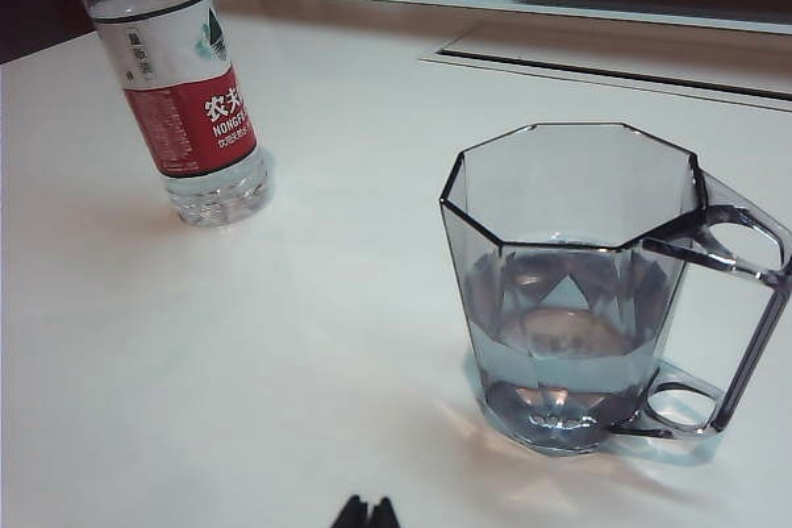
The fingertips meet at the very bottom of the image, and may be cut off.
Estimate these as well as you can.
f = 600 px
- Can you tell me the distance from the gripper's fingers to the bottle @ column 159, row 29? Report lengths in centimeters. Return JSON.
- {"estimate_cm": 30.4}
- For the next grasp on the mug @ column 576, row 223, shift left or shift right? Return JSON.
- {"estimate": "right"}
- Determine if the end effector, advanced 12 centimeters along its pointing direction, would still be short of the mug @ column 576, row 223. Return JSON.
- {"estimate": true}
